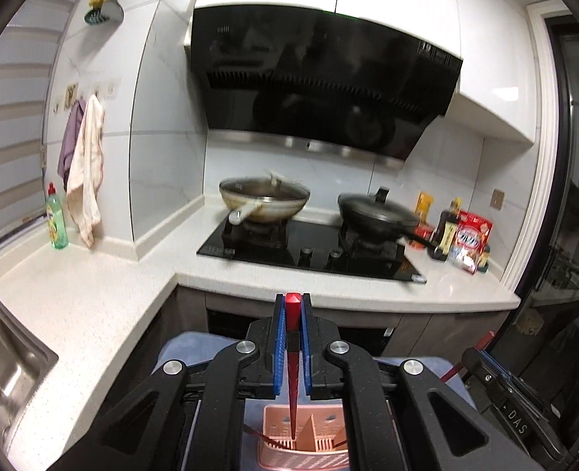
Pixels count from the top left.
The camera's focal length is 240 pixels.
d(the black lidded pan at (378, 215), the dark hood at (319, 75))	48.9 centimetres
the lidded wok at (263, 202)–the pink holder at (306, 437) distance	60.9 centimetres
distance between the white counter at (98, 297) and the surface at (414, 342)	97.4 centimetres
